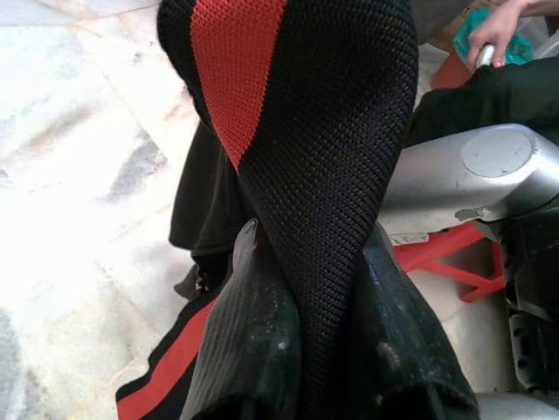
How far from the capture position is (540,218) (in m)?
0.287

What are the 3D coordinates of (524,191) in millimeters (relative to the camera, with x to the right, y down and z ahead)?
(197, -17, 286)

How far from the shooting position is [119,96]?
100.2cm

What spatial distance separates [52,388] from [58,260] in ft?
0.859

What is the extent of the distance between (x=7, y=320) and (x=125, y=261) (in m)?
0.244

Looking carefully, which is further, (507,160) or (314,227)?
(507,160)

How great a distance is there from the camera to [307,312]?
0.062 metres

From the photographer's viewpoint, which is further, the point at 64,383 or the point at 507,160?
the point at 64,383

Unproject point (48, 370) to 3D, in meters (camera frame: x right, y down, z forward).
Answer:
(-0.464, 0.314, 0.697)

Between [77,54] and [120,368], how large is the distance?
2.877 feet

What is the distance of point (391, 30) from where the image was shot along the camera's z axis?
57 mm

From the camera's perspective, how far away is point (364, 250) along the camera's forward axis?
0.067 meters

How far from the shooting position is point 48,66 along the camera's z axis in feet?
3.211

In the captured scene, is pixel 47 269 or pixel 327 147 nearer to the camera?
pixel 327 147

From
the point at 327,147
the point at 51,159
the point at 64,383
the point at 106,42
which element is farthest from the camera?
the point at 106,42

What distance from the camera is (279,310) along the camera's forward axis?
0.057 metres

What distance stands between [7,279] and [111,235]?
216mm

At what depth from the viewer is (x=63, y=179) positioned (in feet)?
2.824

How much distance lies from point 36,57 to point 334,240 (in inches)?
48.55

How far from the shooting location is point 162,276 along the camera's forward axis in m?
0.837

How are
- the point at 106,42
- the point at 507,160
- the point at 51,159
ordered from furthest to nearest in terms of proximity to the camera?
the point at 106,42 → the point at 51,159 → the point at 507,160

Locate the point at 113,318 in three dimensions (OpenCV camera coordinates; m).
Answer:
(-0.369, 0.234, 0.771)

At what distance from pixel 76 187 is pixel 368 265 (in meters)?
0.955
